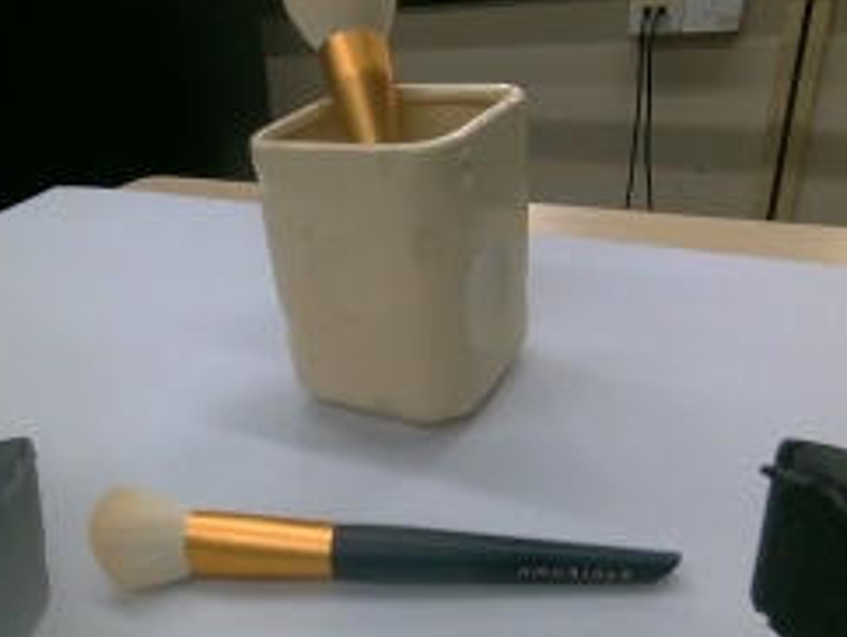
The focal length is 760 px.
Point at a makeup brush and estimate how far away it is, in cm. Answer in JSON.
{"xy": [159, 544], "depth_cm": 23.3}
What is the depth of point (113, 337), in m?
0.401
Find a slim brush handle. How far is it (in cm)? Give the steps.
Location: (379, 554)
Edge pixels: (333, 551), (668, 567)
Size in the image = sqrt((668 - 333)**2 + (567 - 551)**2) = 335 px
True size ~ 9.6 cm
Depth = focal length * true size / size in the image = 760 * 9.6 / 335 = 21.8 cm
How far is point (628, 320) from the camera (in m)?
0.342
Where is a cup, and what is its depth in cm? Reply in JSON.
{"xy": [397, 215], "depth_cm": 24.2}
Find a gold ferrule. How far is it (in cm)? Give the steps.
Location: (243, 547)
Edge pixels: (186, 543), (329, 549)
Size in the image = sqrt((329 - 186)**2 + (549 - 543)**2) = 143 px
True size ~ 4.4 cm
Depth = focal length * true size / size in the image = 760 * 4.4 / 143 = 23.4 cm
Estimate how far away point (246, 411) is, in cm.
32.3
